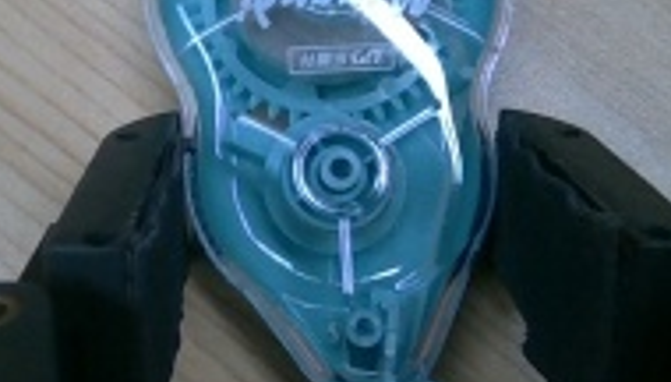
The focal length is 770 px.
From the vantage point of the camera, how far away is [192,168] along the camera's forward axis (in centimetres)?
9.0

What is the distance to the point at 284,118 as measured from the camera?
0.088 m

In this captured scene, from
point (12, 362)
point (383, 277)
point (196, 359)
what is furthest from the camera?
point (196, 359)

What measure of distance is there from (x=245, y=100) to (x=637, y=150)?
0.203ft

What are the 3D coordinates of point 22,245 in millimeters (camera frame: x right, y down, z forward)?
(-45, 8, 108)

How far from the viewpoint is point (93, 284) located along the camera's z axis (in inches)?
2.63

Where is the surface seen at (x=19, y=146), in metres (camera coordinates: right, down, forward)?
(-0.047, -0.006, 0.110)

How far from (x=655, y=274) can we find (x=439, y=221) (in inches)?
0.98

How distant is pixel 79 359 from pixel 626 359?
0.049 metres

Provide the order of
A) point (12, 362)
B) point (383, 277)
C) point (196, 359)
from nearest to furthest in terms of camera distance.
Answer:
point (12, 362), point (383, 277), point (196, 359)

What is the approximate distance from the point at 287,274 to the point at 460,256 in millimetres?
20

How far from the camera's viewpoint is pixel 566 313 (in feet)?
0.259

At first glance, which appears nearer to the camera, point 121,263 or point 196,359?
point 121,263

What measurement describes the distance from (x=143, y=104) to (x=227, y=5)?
30 mm

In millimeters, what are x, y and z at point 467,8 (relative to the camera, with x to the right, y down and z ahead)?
(16, -22, 91)

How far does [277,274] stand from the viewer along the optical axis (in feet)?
0.286

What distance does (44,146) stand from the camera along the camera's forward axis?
110mm

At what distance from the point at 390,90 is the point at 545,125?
1.9cm

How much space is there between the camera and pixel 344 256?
0.285 ft

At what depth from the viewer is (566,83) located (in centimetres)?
11.8

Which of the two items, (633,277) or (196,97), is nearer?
(633,277)

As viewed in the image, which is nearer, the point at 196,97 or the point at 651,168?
the point at 196,97

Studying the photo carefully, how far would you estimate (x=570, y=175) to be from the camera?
0.258 feet
